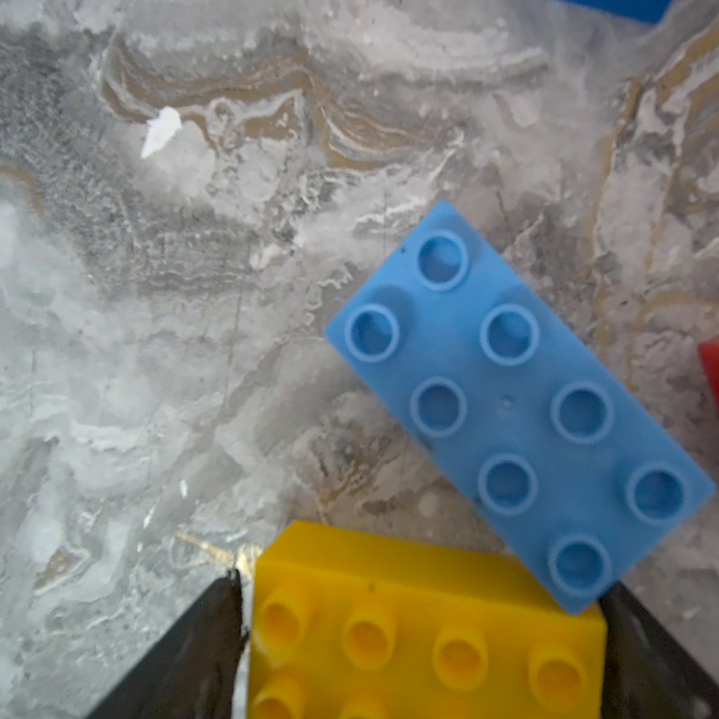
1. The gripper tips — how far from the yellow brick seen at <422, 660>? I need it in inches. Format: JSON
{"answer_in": 0.6}
